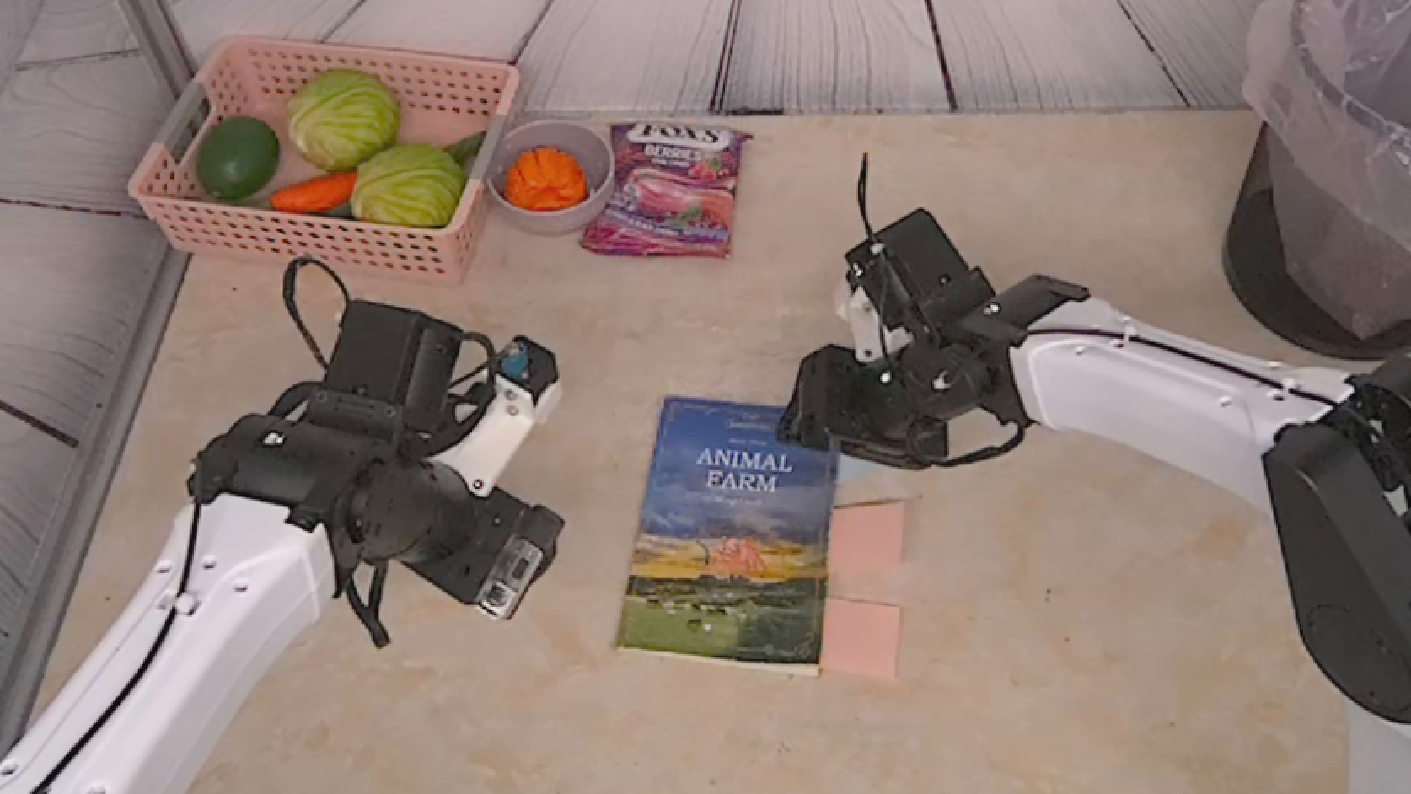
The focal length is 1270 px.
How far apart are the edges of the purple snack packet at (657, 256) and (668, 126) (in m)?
0.125
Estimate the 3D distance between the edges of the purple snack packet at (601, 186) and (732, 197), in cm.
11.7
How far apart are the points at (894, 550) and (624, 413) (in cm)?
24.7
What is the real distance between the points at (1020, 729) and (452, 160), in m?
0.651
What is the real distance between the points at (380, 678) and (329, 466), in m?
0.385
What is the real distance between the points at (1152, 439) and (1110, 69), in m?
0.684
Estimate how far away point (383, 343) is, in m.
0.651
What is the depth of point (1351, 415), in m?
0.554
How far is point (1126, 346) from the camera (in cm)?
64.5
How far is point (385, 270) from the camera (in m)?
1.098
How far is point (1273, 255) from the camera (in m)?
1.065
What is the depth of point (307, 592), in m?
0.547
